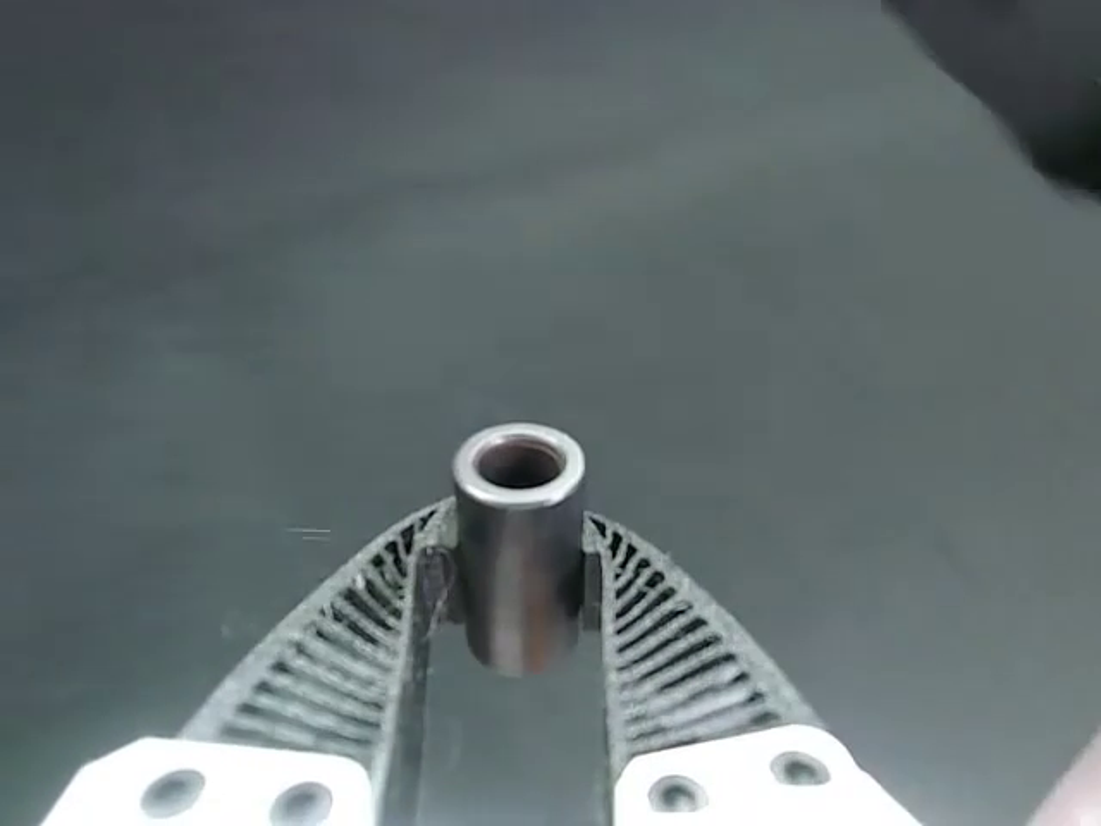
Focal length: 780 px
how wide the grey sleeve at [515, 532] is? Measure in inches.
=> Approx. 0.8 in.
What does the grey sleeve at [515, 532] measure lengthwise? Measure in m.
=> Approx. 0.042 m.
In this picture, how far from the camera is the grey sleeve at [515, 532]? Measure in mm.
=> Approx. 113 mm.
